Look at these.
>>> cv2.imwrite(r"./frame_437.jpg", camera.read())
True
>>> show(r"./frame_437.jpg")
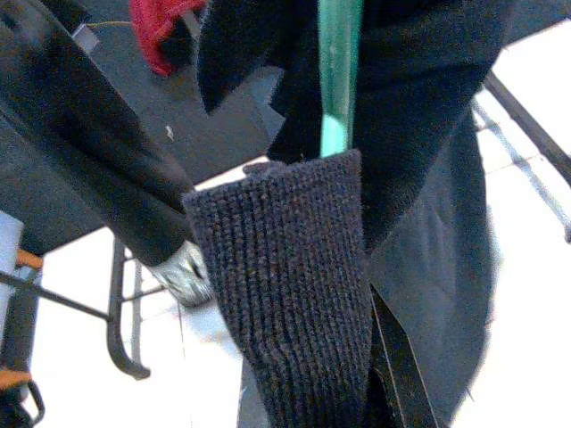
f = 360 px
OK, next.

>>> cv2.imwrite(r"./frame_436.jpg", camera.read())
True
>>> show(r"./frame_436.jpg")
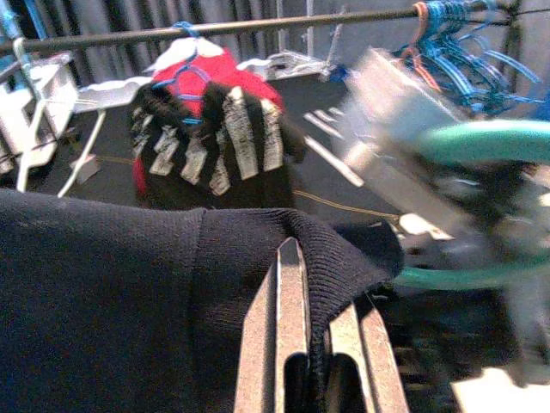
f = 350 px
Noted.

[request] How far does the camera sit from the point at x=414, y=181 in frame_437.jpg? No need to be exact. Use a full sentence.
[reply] The photo places the point at x=414, y=181 in frame_437.jpg at a depth of 10 centimeters.
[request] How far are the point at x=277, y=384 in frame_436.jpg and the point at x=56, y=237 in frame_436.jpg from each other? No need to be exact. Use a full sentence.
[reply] The point at x=56, y=237 in frame_436.jpg lies at a distance from the point at x=277, y=384 in frame_436.jpg of about 8 centimeters.
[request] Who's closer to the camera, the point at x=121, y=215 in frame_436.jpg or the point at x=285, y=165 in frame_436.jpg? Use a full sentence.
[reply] Looking at the point at x=121, y=215 in frame_436.jpg and the point at x=285, y=165 in frame_436.jpg, what sits nearer the lens is the point at x=121, y=215 in frame_436.jpg.
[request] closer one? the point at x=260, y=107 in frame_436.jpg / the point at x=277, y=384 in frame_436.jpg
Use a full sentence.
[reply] Comparing how far the point at x=260, y=107 in frame_436.jpg and the point at x=277, y=384 in frame_436.jpg are from the camera, the nearer is the point at x=277, y=384 in frame_436.jpg.
